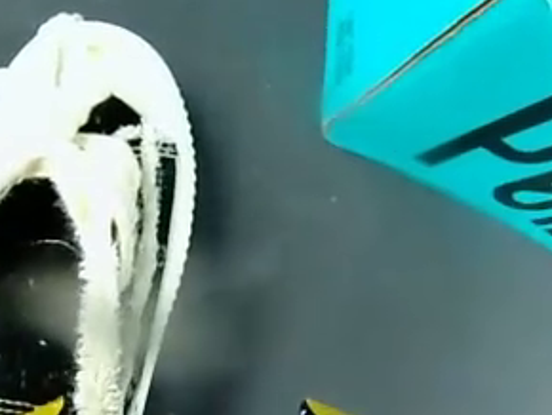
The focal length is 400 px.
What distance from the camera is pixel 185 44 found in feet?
0.700

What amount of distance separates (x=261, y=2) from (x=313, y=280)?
0.175 m

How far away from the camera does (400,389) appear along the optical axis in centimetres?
22.0

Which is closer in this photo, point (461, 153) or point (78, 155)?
point (78, 155)

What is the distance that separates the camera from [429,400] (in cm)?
22.7

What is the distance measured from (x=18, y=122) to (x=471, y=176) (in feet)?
0.743

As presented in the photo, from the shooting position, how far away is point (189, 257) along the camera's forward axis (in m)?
0.190

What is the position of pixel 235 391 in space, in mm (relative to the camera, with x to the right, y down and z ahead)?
(-18, 91, 185)

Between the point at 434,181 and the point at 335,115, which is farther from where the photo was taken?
the point at 434,181

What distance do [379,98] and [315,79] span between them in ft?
0.231

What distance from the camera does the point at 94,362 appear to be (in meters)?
0.083

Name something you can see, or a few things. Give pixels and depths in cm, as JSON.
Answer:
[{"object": "shoebox", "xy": [473, 42], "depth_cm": 12.5}, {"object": "shoe", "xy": [25, 299], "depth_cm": 10.2}]

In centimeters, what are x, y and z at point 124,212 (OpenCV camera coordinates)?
(-4.3, 0.1, 10.9)

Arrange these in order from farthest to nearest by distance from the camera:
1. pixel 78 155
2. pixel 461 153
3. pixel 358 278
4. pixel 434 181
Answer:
pixel 434 181 → pixel 358 278 → pixel 461 153 → pixel 78 155

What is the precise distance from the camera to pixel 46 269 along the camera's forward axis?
4.27 inches

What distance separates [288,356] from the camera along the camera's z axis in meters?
0.198

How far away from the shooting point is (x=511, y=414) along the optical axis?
0.257 meters

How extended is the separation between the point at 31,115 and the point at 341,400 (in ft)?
0.667
